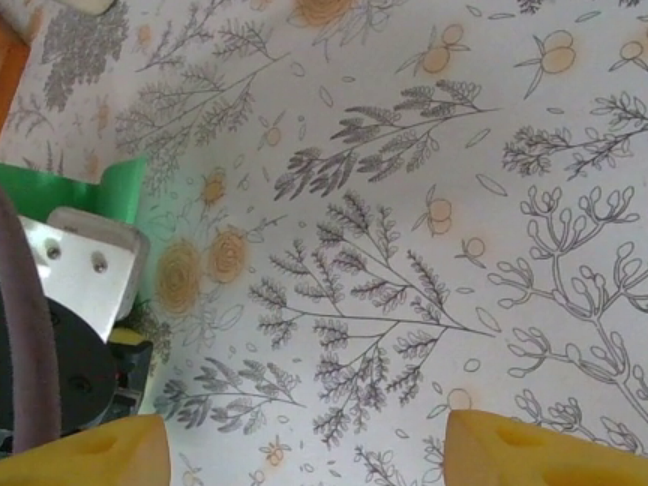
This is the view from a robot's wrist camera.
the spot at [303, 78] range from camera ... 27 centimeters
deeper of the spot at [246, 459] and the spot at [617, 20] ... The spot at [246, 459]
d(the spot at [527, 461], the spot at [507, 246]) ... 14 centimeters
